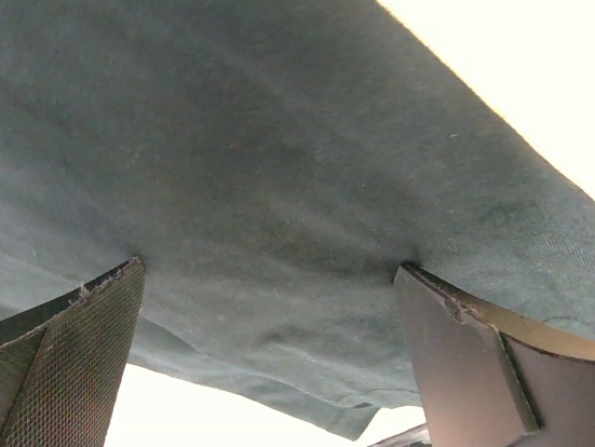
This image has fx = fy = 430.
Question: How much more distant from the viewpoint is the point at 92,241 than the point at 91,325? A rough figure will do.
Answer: 2 inches

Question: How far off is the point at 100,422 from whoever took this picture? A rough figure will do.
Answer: 4 inches

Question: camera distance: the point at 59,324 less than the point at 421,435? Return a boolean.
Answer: True

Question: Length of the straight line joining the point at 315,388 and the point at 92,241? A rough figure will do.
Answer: 6 inches

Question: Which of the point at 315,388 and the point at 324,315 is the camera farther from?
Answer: The point at 315,388

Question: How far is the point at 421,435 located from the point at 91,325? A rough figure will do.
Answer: 10 inches

